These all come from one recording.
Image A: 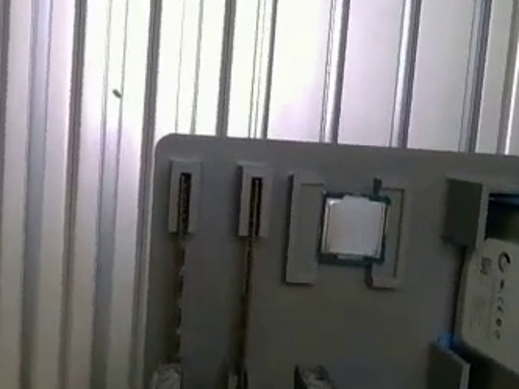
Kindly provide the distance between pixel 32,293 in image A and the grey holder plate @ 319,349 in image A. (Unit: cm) around 16.2 centimeters
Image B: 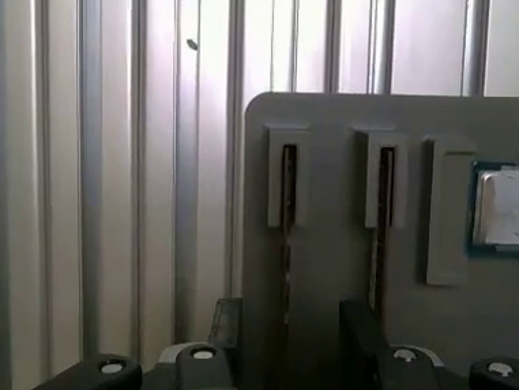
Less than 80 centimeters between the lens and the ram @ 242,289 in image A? yes
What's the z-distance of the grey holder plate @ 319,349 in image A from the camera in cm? around 34.6 centimeters
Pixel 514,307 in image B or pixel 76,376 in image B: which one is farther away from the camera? pixel 514,307 in image B
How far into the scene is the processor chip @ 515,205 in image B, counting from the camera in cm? around 21.0 centimeters
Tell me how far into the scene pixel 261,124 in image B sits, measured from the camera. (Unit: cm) around 21.4 centimeters
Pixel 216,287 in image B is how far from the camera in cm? around 23.2 centimeters
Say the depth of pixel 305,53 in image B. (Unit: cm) around 21.8 centimeters
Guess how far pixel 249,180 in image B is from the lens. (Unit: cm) around 21.9 centimeters
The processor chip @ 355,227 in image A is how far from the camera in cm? around 33.2 centimeters
